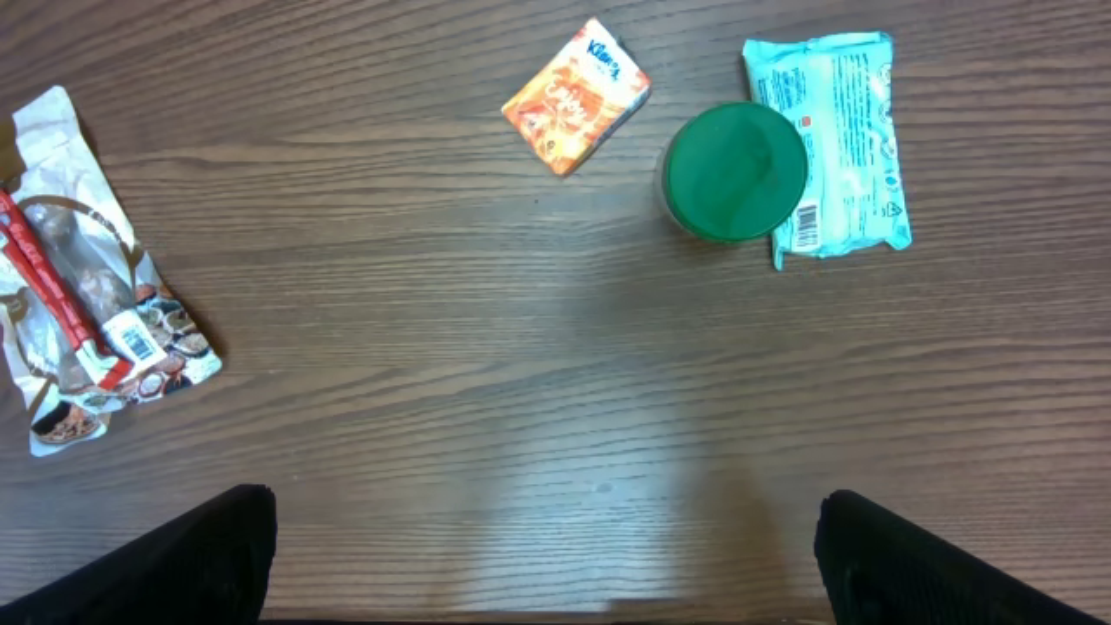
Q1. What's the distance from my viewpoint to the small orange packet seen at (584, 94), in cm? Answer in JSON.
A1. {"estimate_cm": 32.0}

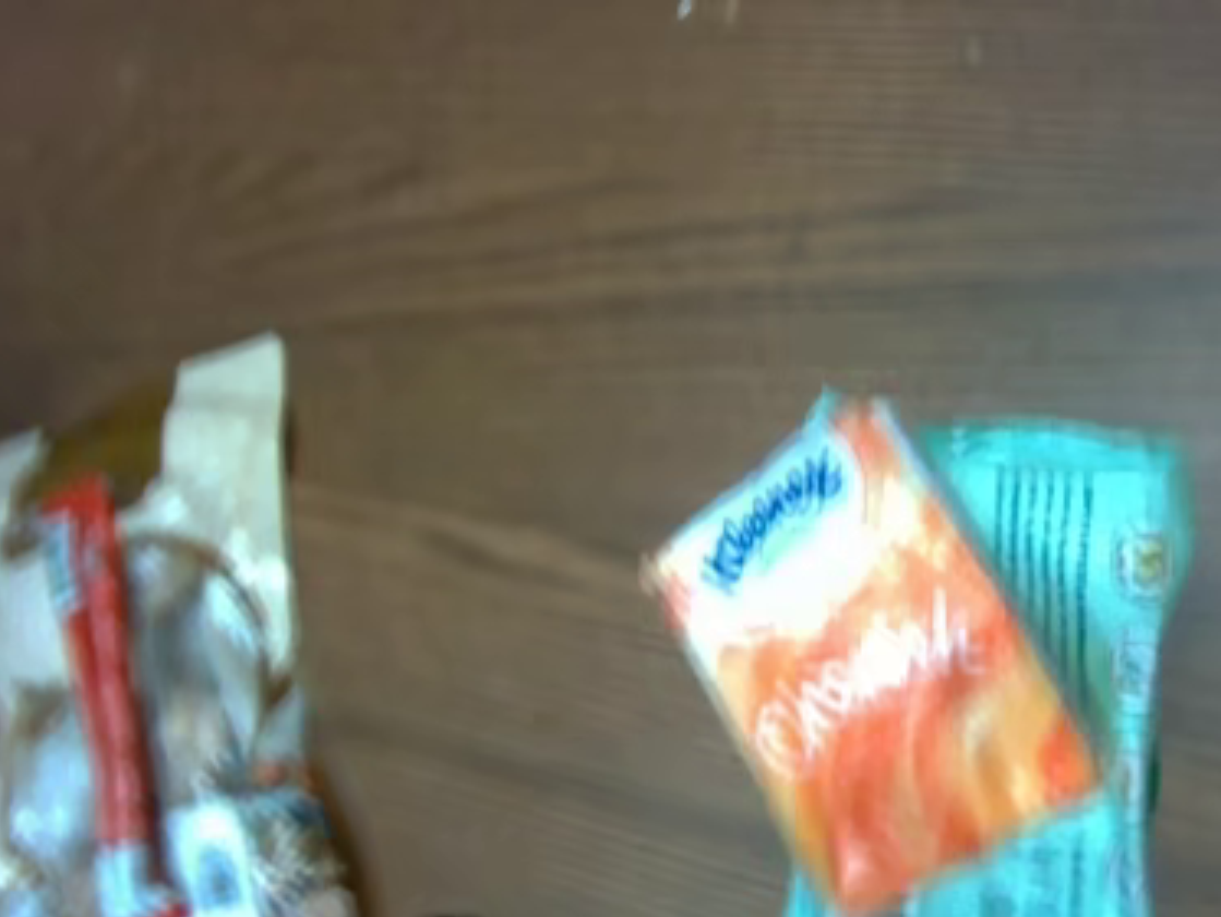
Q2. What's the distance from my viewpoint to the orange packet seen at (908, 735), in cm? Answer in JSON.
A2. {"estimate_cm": 17.3}

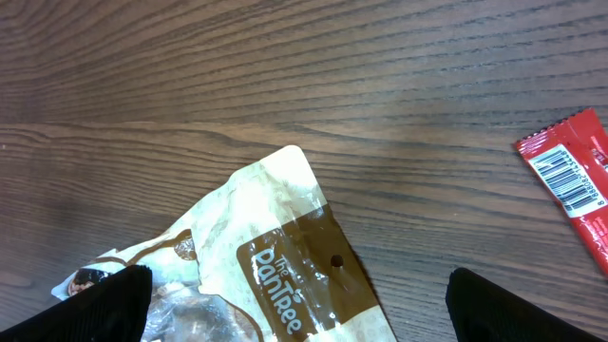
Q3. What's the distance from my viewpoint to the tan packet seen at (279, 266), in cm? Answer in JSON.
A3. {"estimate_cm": 18.6}

